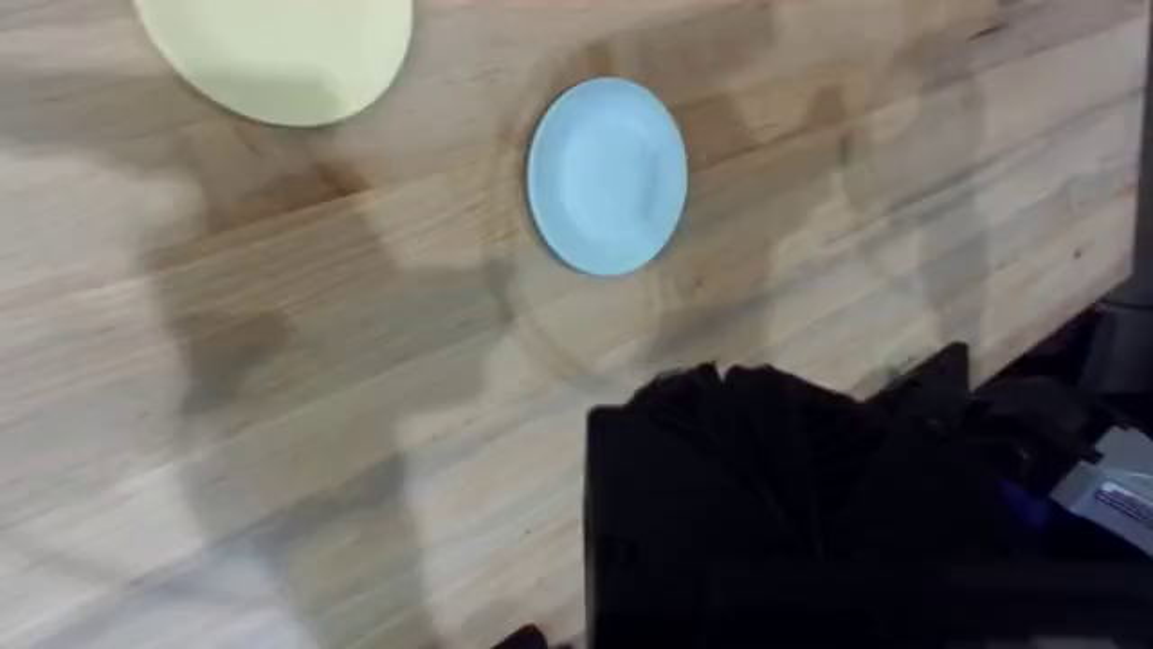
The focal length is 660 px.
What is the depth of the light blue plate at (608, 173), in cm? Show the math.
Physical size ≈ 11.4 cm
Edge pixels: (607, 78), (607, 274)
Size in the image = 274 − 78 = 196 px
Distance from the camera = focal length × physical size / size in the image = 660 × 11.4 / 196 = 38.4 cm
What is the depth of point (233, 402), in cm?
31.0
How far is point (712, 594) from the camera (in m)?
0.11
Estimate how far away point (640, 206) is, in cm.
41.0
